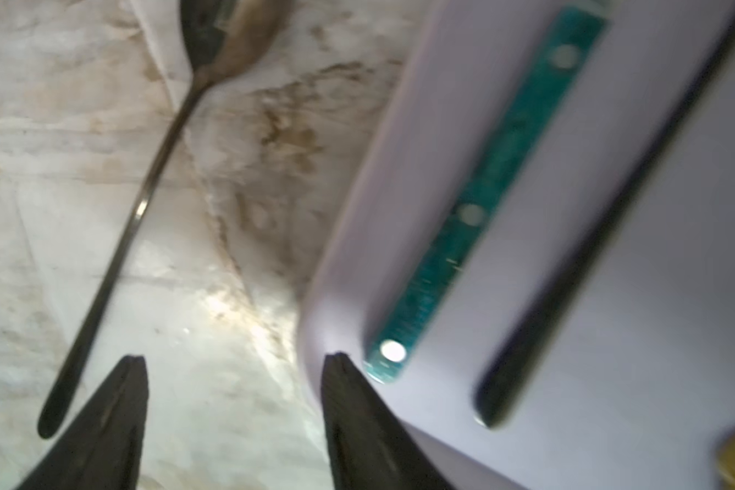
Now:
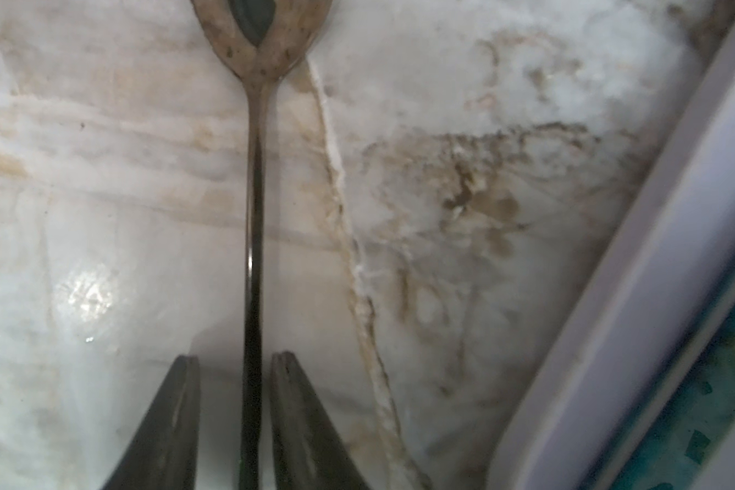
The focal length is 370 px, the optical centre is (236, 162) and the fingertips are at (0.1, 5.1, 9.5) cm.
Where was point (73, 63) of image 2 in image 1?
[11, 92]
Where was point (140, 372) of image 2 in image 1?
[86, 283]
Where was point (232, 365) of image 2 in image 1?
[140, 272]
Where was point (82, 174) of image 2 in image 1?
[30, 163]
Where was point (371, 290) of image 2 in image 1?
[220, 210]
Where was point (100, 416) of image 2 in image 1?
[68, 313]
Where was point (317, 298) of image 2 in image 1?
[185, 221]
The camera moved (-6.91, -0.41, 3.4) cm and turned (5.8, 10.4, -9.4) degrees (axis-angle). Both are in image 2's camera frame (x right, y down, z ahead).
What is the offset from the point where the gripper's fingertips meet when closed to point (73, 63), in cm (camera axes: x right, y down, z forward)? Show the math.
In image 1: (11, 92)
Lens distortion: small
Corrected for the turn = (11, 92) rotated by (-5.8, -10.4, 9.4) degrees = (-73, 78)
Shift in x = -73 − 73 = -146 px
Pixels from centre = -73 − 236 = -309 px
Depth = (focal length × move right − pixels from centre × move ahead) ÷ shift = (370 × (-6.91) − (-309) × 3.4) ÷ (-146) = (-2556.7 − (-1050.6)) ÷ (-146) = -1506.1 ÷ (-146) = 10.3 cm
Right of the camera ≈ -4.5 cm
Down from the camera ≈ -2.6 cm
From the fingertips = (right, down, depth) − fingertips = (-4.5, -2.6, 10.3) − (0.1, 5.1, 9.5) = (-4.6, -7.7, 0.8) cm
Would the fingertips close on that exact spot? no
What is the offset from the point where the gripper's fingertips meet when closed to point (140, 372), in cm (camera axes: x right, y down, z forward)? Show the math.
In image 1: (86, 283)
Lens distortion: small
Corrected for the turn = (86, 283) rotated by (-5.8, -10.4, 9.4) degrees = (-32, 305)
Shift in x = -32 − 140 = -172 px
Pixels from centre = -32 − 236 = -268 px
Depth = (focal length × move right − pixels from centre × move ahead) ÷ shift = (370 × (-6.91) − (-268) × 3.4) ÷ (-172) = (-2556.7 − (-911.2)) ÷ (-172) = -1645.5 ÷ (-172) = 9.6 cm
Right of the camera ≈ -2.5 cm
Down from the camera ≈ 5.1 cm
From the fingertips = (right, down, depth) − fingertips = (-2.5, 5.1, 9.6) − (0.1, 5.1, 9.5) = (-2.6, 0.0, 0.1) cm
Would the fingertips close on that exact spot? maybe
